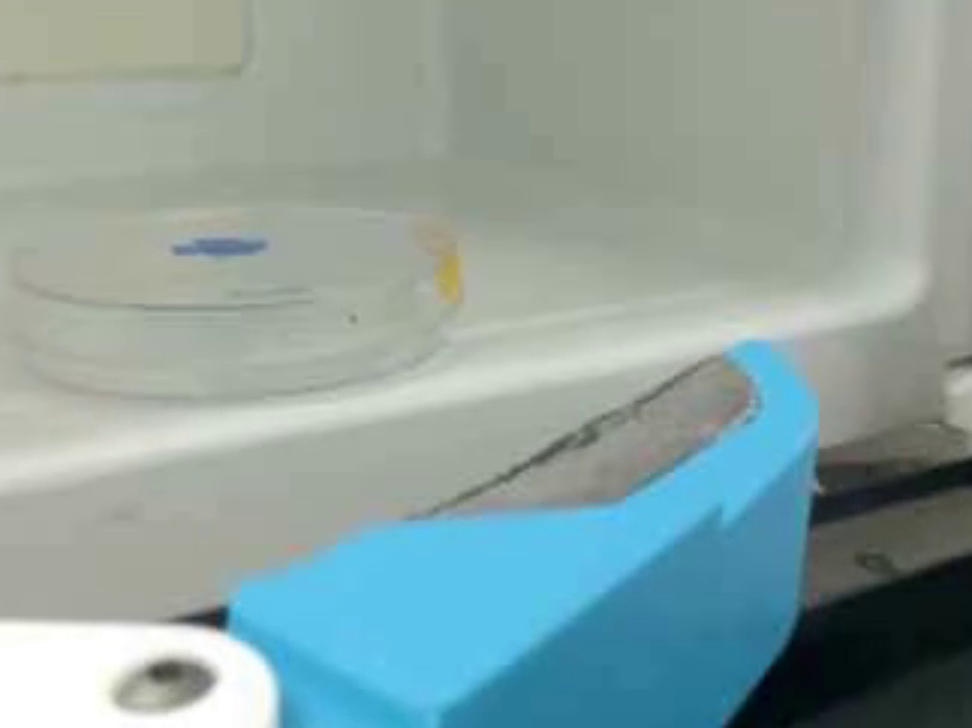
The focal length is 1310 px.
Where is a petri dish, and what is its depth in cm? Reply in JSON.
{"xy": [236, 314], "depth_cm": 31.8}
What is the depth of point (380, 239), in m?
0.411
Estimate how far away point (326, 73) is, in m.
0.525
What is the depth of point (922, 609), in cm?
31.0
